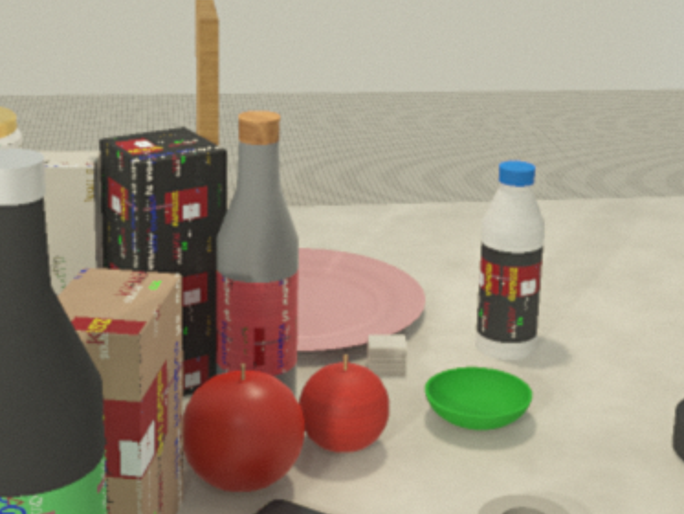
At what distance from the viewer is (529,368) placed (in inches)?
43.10

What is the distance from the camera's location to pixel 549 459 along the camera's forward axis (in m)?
0.958

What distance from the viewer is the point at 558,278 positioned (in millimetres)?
1277

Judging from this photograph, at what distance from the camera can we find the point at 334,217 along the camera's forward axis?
4.672 feet

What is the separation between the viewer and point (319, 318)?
1.169m

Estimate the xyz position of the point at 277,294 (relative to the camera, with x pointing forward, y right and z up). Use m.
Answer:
(0.963, -0.046, -0.027)

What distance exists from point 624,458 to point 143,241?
0.384 meters

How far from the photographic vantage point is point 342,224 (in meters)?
1.403

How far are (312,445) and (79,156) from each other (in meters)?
0.279

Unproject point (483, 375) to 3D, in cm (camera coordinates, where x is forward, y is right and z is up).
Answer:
(104.2, 11.1, -9.3)

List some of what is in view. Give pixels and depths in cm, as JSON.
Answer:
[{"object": "bottle", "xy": [510, 267], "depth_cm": 107.8}, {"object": "bowl", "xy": [477, 397], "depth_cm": 103.5}]

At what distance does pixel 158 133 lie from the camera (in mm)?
1022

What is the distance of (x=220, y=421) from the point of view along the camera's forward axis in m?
0.874
